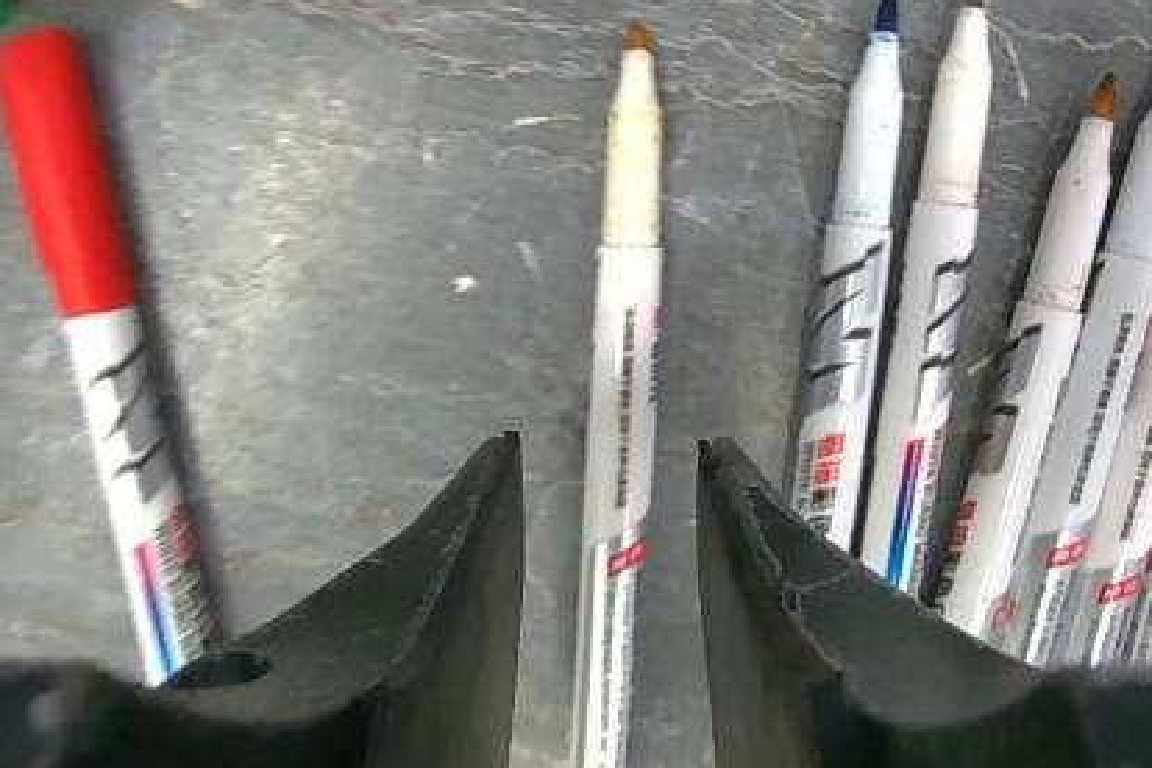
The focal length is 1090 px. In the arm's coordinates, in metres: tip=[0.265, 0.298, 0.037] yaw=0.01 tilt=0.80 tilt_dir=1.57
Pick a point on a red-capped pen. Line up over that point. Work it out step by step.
Red-capped pen: at (104, 363)
Going straight down, the gripper lands at: (609, 454)
Error right in the picture ≈ -0.077 m
Error up in the picture ≈ 0.014 m
Picture right, in the arm's axes = (cos(yaw), sin(yaw)) = (cos(0.01), sin(0.01)) = (1.000, 0.010)
Picture up, in the arm's axes = (-sin(yaw), cos(yaw)) = (-0.010, 1.000)
Move = error right × picture right + error up × picture up = -0.077 × (1.000, 0.010) + 0.014 × (-0.010, 1.000) = (-0.077, 0.013) m
New position = tip + move = (0.265, 0.298) + (-0.077, 0.013) = (0.188, 0.311) m
Length of the move = √((-0.077)² + 0.013²) = 0.078 m
Already lined up (within 0.02 m)? 0.078 ≥ 0.02, so no
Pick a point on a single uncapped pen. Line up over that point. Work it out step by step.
Single uncapped pen: at (621, 321)
Going straight down, the gripper lands at: (609, 454)
Error right in the picture ≈ 0.002 m
Error up in the picture ≈ 0.020 m
Picture right, in the arm's axes = (cos(yaw), sin(yaw)) = (cos(0.01), sin(0.01)) = (1.000, 0.010)
Picture up, in the arm's axes = (-sin(yaw), cos(yaw)) = (-0.010, 1.000)
Move = error right × picture right + error up × picture up = 0.002 × (1.000, 0.010) + 0.020 × (-0.010, 1.000) = (0.002, 0.020) m
New position = tip + move = (0.265, 0.298) + (0.002, 0.020) = (0.267, 0.318) m
Length of the move = √(0.002² + 0.020²) = 0.02010 m
Already lined up (within 0.02 m)? 0.02010 ≥ 0.02, so no
